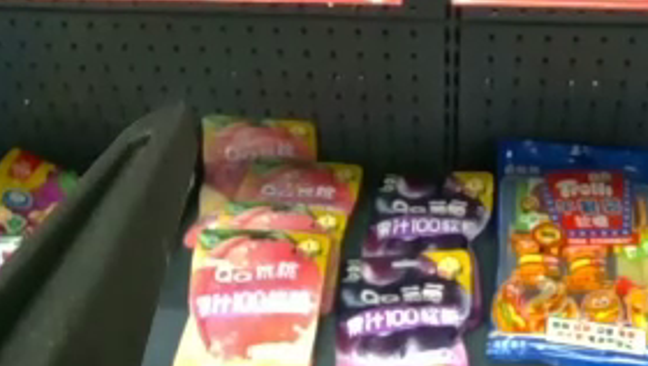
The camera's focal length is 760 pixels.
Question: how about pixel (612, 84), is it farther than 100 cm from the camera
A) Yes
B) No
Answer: B)

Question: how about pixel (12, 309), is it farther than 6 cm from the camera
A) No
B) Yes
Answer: B)

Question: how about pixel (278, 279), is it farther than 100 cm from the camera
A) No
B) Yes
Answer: A)

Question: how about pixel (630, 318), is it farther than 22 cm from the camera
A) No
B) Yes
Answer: B)

